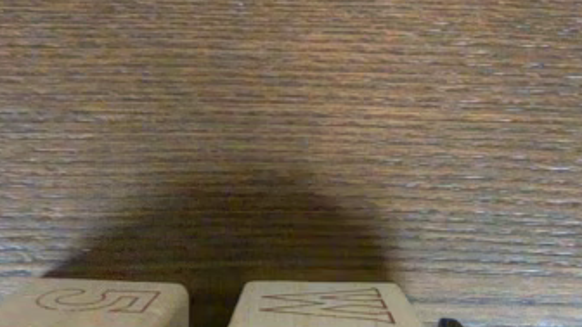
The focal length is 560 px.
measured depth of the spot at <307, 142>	108 millimetres.
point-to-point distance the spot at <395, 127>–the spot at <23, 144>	72 millimetres.
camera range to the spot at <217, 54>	108 millimetres.
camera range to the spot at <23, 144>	109 millimetres.
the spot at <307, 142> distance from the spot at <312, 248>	20 millimetres.
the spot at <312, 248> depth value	108 millimetres.
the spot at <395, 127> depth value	107 millimetres.
